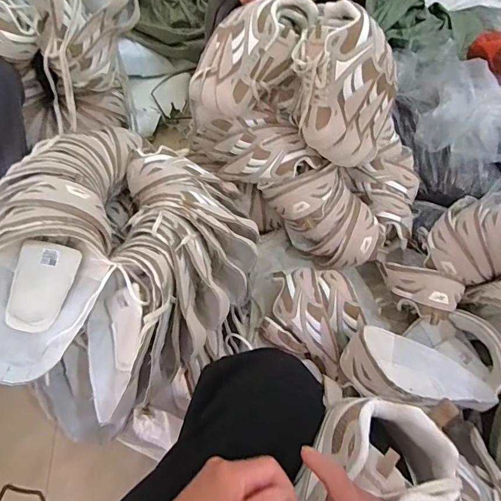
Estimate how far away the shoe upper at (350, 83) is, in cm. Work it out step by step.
Edge pixels: (341, 0), (351, 167)
Real span ≈ 31.9 cm
Span in pixels = √((351 − 341)² + (167 − 0)²) = 167 px
Focal length ≈ 390 px
Depth = focal length × real span / span in pixels = 390 × 31.9 / 167 = 74.5 cm
